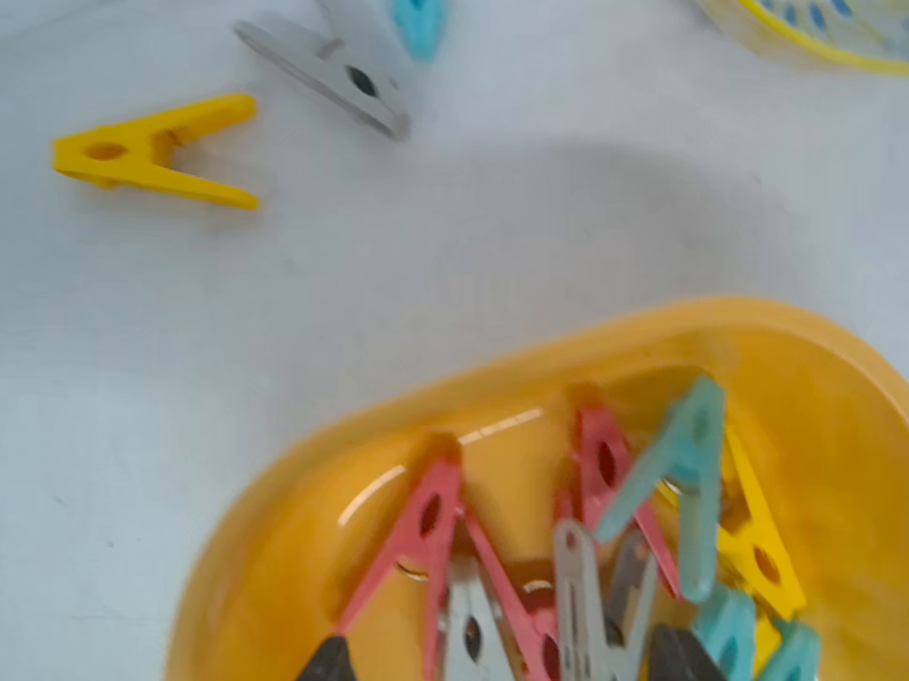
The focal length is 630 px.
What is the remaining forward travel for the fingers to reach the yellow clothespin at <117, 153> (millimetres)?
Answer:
114 mm
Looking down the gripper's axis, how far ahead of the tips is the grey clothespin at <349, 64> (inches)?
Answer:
5.2 in
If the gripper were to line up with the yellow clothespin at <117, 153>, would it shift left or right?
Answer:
left
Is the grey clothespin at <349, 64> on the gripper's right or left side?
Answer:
left
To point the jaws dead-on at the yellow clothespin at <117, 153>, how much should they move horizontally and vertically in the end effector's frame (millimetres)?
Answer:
left 103 mm, up 42 mm
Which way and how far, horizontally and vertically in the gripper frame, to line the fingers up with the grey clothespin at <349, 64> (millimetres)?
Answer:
left 39 mm, up 62 mm
